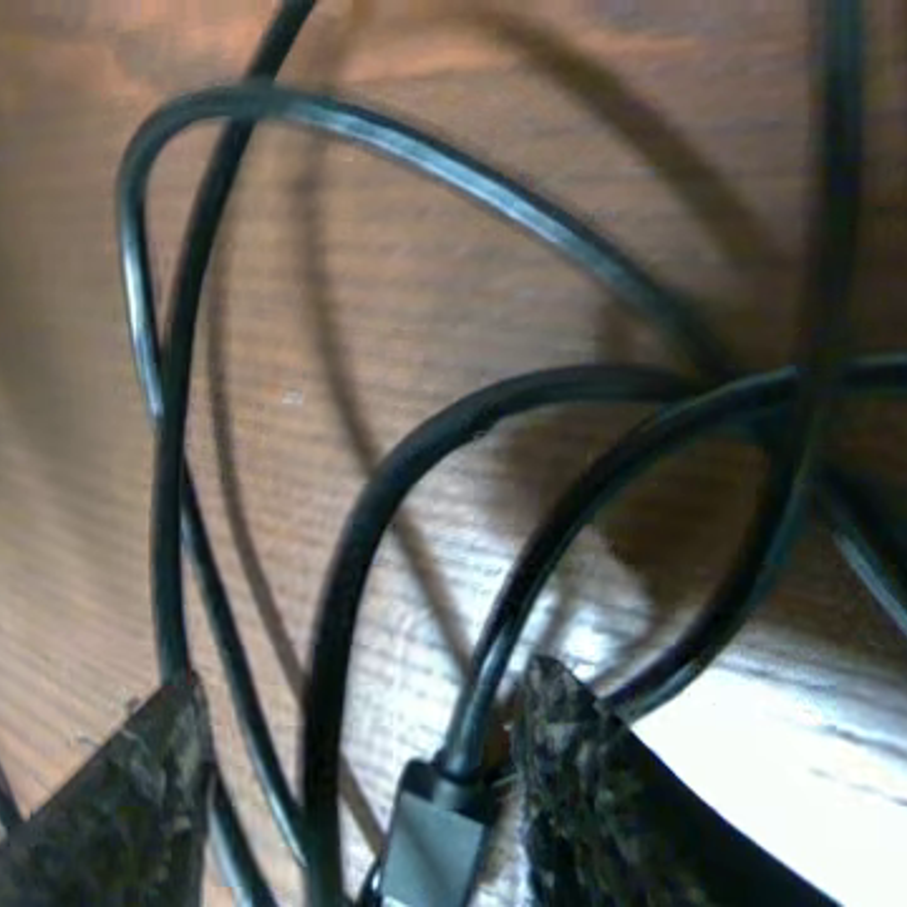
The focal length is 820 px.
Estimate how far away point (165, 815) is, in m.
0.077
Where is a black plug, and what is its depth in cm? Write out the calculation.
Position in the image: (444, 810)
Edges: (390, 828), (485, 854)
Size in pixels = sqrt((485 - 390)**2 + (854 - 828)**2) = 98 px
Physical size ~ 1.4 cm
Distance from the camera = focal length * physical size / size in pixels = 820 * 1.4 / 98 = 11.7 cm
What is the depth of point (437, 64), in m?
0.119
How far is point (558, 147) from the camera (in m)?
0.111
